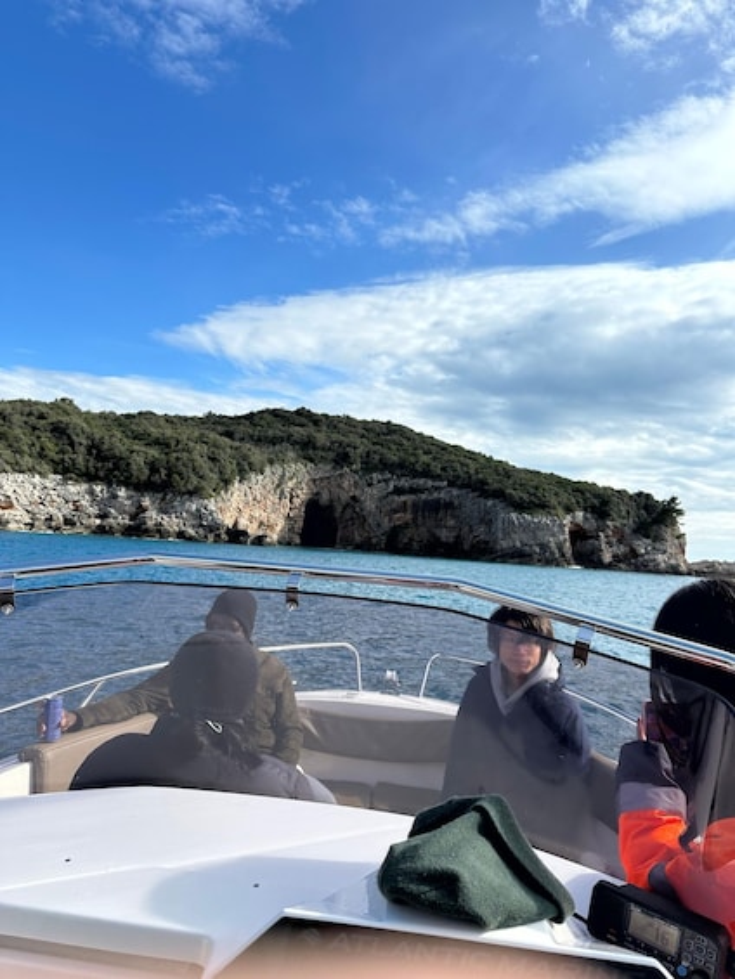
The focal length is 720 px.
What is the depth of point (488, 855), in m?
1.198
